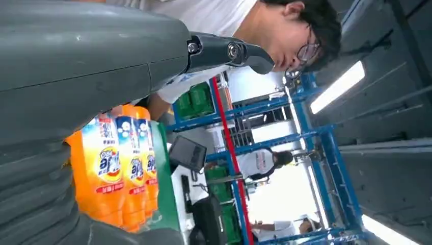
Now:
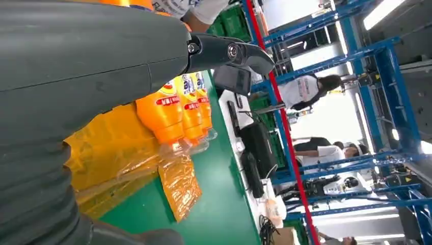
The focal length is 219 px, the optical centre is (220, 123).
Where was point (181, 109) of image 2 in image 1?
[124, 196]
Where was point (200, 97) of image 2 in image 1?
[149, 179]
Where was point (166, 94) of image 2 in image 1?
[109, 181]
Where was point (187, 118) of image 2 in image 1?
[130, 203]
